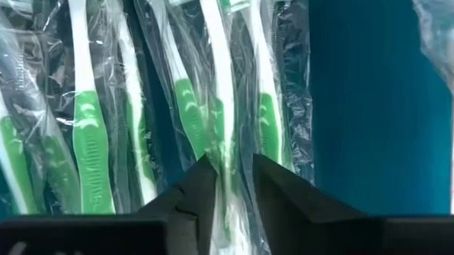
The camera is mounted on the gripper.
**Left of the end effector or right of it, where's the toothbrush located at (91, 141)?
(A) right (B) left**
(B)

